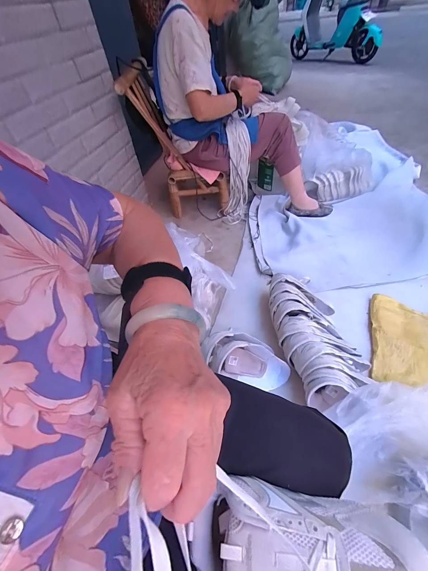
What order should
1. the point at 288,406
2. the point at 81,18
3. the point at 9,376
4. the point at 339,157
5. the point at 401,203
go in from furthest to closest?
the point at 339,157
the point at 401,203
the point at 81,18
the point at 288,406
the point at 9,376

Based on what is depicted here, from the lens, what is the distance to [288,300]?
824 millimetres

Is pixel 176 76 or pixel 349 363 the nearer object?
pixel 349 363

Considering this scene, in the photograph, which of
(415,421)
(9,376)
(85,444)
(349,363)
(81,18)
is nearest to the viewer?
(9,376)

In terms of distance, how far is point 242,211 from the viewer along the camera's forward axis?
135.0cm

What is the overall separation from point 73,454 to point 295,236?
1.14 m

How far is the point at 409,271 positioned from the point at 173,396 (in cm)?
119.4

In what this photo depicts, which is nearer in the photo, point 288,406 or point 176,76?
point 288,406

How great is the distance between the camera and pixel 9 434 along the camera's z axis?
0.580 ft

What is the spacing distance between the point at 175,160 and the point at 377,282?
999 mm

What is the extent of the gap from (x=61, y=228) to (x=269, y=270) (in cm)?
91.8

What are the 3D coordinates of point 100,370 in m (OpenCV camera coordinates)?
(-0.103, 0.077, 0.239)

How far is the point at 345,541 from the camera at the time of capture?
266 mm

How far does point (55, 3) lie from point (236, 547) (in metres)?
1.32

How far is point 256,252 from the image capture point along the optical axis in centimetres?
115.5

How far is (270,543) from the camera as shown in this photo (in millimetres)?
265

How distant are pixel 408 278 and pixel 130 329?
115.9cm

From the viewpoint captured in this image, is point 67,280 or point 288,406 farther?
point 288,406

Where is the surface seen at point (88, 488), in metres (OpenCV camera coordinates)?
(-0.113, 0.183, 0.236)

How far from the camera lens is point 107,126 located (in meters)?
1.07

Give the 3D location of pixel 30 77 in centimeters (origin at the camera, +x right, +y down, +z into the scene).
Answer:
(-52.4, -59.5, 75.2)

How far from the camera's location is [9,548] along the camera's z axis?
166 millimetres

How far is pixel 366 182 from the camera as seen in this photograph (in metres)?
1.39
